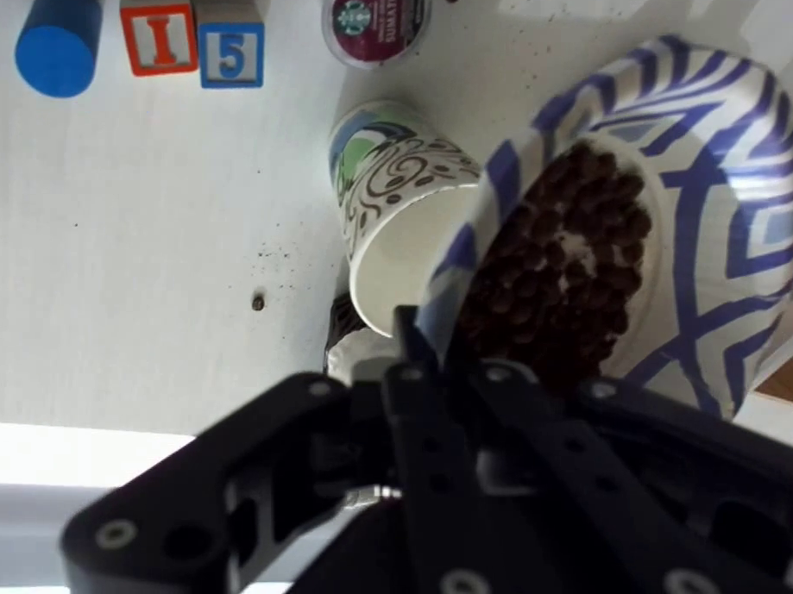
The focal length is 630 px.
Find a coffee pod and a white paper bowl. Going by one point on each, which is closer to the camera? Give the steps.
Coffee pod: at (377, 16), depth ~ 27.4 cm
White paper bowl: at (720, 232), depth ~ 19.2 cm
Compare the depths: 19.2 < 27.4
Answer: white paper bowl
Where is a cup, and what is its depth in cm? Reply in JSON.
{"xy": [411, 190], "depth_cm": 26.5}
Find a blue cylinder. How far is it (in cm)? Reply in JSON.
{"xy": [59, 39], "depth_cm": 24.4}
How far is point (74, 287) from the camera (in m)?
0.389
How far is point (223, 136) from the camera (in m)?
0.343
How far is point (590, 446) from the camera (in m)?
0.098
